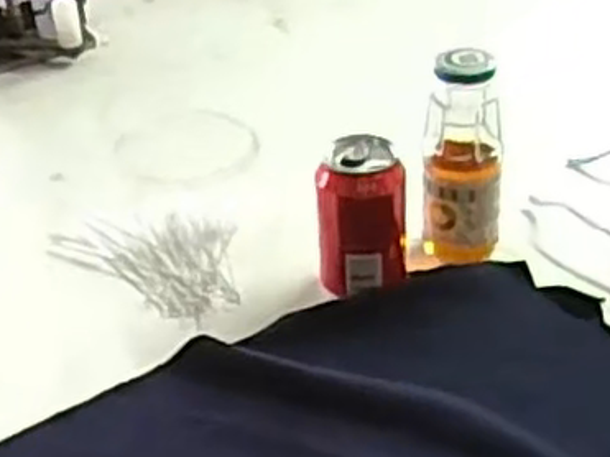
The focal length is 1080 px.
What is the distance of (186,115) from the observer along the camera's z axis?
104.0cm

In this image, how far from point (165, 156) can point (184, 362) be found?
0.297m

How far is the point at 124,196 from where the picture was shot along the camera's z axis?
3.063 feet

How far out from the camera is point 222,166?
96.1cm

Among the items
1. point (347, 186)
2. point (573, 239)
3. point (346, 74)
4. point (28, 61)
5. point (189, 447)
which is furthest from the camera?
point (28, 61)

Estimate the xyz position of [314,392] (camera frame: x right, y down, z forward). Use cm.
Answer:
(0.6, 10.7, 70.9)

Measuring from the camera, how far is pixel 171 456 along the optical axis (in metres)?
0.676

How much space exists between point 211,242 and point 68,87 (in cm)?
33.4

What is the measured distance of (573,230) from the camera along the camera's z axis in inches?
33.29

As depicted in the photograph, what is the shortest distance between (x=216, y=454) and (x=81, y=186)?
0.357 metres

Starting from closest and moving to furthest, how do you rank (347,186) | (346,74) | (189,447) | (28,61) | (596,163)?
(189,447)
(347,186)
(596,163)
(346,74)
(28,61)

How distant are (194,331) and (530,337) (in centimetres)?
23.5

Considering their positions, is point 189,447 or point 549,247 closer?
point 189,447

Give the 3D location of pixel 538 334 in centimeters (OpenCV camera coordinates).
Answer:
(16.2, 7.4, 75.9)

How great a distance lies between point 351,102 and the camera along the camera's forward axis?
998 millimetres

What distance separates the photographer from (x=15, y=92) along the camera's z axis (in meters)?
1.105

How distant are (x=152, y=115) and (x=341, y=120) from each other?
0.193m

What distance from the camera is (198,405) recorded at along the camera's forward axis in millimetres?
707

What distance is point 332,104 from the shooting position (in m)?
1.007

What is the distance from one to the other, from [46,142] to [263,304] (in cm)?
34.2

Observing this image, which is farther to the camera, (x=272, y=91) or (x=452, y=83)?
(x=272, y=91)

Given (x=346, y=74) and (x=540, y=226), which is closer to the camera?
(x=540, y=226)

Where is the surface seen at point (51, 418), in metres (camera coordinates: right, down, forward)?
(-0.168, 0.126, 0.712)
